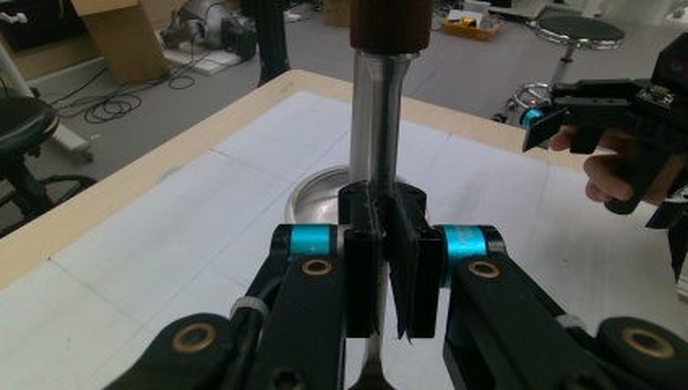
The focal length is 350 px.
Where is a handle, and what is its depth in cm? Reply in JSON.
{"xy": [390, 21], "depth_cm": 7.8}
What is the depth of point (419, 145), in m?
0.466
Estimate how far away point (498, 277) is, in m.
0.067
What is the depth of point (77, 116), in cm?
174.5
